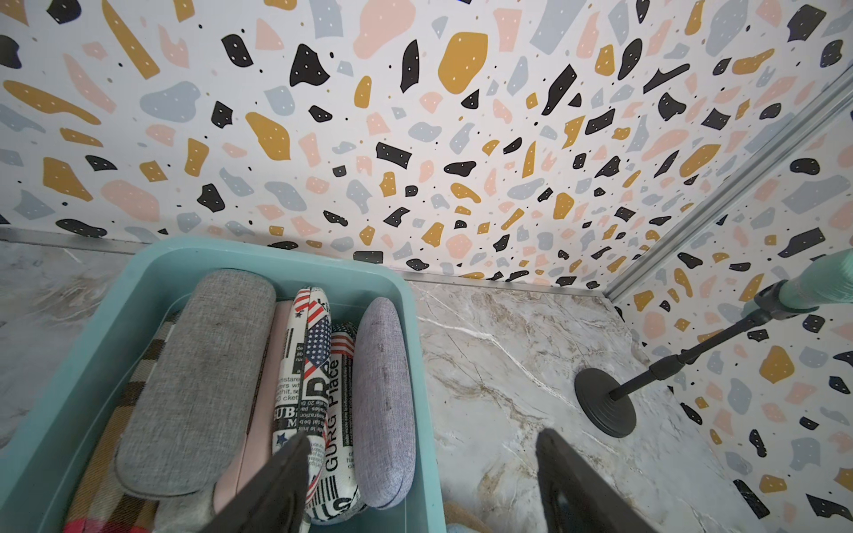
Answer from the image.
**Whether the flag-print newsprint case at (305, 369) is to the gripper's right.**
nope

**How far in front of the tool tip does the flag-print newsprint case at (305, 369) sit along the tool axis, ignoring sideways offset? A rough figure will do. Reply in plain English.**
Around 4 inches forward.

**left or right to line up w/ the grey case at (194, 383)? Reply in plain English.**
Hmm, left.

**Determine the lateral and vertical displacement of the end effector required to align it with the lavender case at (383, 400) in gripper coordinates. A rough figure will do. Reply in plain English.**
The alignment correction needed for the lavender case at (383, 400) in the end effector's frame is 1 inch left and 3 inches down.

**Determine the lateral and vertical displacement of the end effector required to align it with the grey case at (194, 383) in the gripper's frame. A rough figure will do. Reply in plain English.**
The sideways and vertical offset from the gripper's axis to the grey case at (194, 383) is 6 inches left and 2 inches down.

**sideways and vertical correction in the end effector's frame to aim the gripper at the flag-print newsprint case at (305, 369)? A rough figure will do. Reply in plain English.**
It's 3 inches left and 3 inches down in the gripper's frame.

